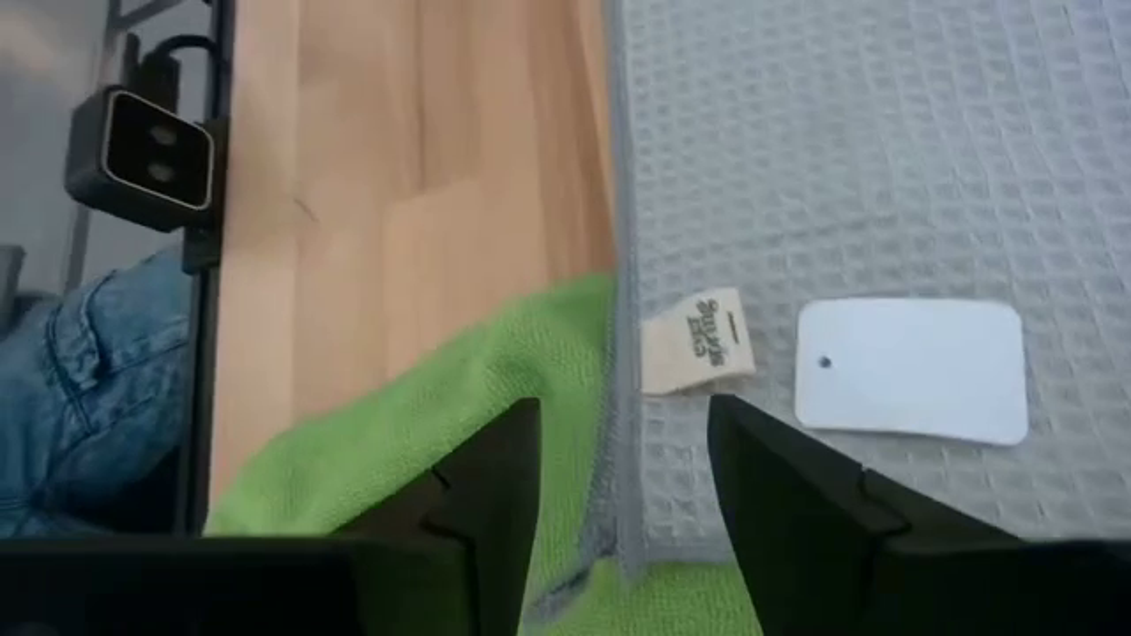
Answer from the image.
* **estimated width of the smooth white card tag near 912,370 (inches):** 1.4
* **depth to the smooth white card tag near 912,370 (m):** 0.154
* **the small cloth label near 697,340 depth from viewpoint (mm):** 176
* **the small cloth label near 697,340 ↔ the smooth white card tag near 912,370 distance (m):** 0.058
